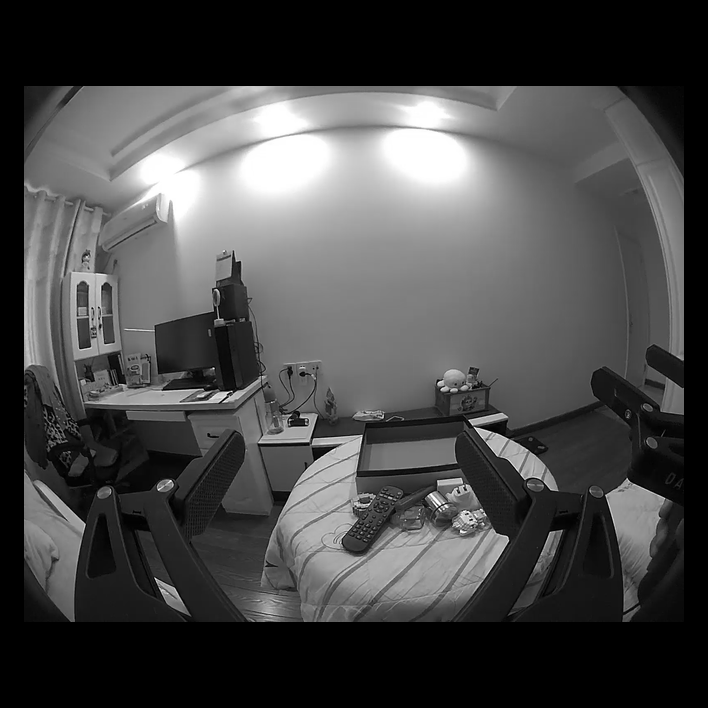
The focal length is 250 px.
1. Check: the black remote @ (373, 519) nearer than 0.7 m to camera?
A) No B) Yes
B
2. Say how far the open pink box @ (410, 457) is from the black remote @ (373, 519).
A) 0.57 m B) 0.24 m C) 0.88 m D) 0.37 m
B
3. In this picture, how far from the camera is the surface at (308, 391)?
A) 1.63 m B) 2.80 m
A
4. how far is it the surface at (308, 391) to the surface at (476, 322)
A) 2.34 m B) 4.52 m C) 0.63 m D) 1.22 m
D
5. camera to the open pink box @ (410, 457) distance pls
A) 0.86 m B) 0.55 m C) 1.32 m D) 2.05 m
B
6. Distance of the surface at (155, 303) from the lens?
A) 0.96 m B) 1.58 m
B
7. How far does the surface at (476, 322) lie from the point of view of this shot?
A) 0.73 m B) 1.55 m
B
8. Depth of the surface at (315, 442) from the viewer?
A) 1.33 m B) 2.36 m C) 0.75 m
A
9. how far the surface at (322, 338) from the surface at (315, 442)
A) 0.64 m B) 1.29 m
A
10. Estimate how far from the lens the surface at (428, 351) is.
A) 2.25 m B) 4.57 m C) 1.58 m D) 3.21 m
C
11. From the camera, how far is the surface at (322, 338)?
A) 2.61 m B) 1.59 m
B
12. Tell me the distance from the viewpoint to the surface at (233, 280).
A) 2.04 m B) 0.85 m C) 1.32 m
C
